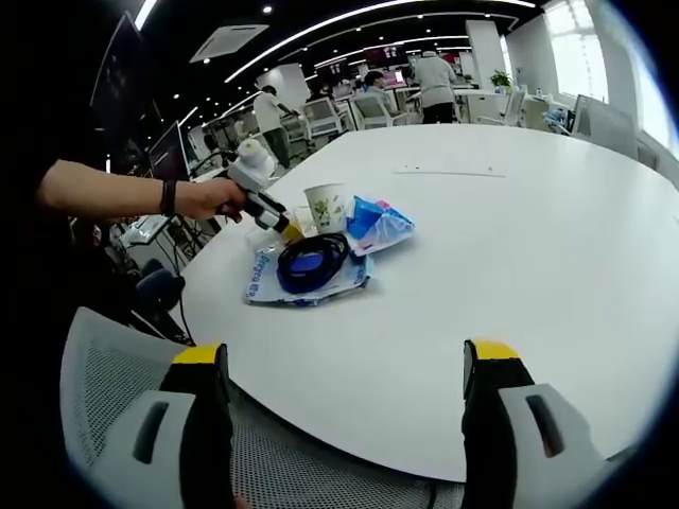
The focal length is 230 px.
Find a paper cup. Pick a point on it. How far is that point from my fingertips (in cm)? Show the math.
Where the fingertips would meet: at (361, 341), depth ≈ 12.8 cm
Paper cup: at (326, 198), depth ≈ 35.0 cm
Ahead = object depth - fingertip depth = 35.0 - 12.8 = 22.2 cm
Right of the fingertips ≈ -3.8 cm
Down from the fingertips ≈ -13.7 cm
Straight-line distance = √(ahead² + right² + down²) = √(22.2² + (-3.8)² + (-13.7)²) = 26.4 cm
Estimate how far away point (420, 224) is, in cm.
36.2
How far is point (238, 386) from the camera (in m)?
0.225
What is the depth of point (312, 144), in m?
3.536
